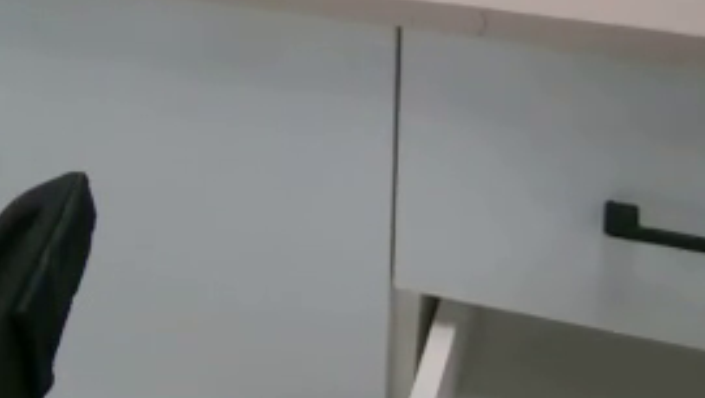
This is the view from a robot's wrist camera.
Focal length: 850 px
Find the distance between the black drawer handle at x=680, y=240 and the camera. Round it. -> 20 inches
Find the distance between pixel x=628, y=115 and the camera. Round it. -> 19 inches
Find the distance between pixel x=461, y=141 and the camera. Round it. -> 21 inches
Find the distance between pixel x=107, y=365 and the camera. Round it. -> 31 inches
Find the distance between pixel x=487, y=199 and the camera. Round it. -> 22 inches
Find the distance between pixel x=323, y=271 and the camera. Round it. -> 25 inches
